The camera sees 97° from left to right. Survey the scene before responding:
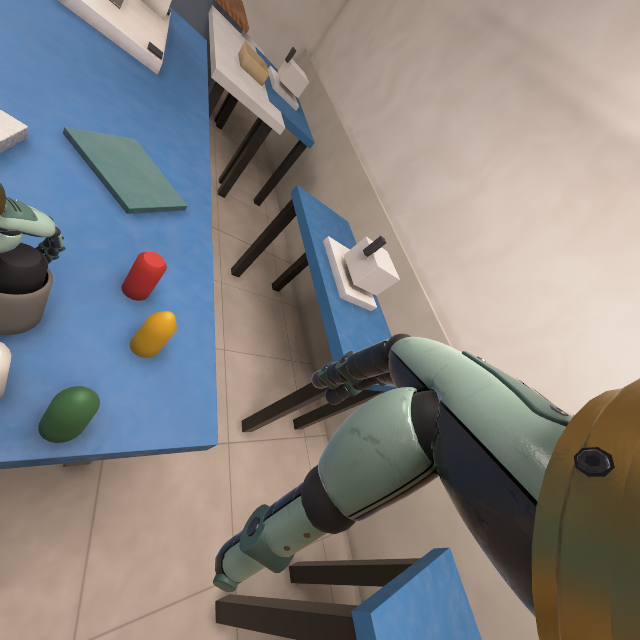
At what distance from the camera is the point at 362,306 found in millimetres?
1358

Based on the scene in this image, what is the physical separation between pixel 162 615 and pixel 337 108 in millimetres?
3663

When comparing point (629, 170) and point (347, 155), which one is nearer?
point (629, 170)

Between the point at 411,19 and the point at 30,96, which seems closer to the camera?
the point at 30,96

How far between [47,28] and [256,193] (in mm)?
2001

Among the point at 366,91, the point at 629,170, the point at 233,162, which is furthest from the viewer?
the point at 366,91

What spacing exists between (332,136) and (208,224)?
2203 mm

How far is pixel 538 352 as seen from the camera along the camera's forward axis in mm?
1246

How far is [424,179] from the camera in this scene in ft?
6.162

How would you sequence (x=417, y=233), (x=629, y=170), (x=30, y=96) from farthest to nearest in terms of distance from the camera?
(x=417, y=233) > (x=629, y=170) > (x=30, y=96)

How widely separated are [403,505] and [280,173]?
254.8 cm

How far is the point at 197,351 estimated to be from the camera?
25.41 inches

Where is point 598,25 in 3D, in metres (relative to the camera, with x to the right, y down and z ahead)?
(1.347, -1.424, 1.365)

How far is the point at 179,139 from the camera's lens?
1005 millimetres

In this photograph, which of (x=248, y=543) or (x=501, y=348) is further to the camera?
(x=501, y=348)

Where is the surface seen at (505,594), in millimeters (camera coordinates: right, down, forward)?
(699, 1035, 1064)

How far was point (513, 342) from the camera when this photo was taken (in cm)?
132.0

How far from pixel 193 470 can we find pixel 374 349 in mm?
1368

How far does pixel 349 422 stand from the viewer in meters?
0.082

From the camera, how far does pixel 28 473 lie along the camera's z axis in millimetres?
884

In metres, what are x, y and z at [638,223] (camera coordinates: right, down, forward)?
(1.257, -0.381, 1.115)

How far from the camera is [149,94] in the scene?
1.014 metres

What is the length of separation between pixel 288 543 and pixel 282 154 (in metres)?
3.666
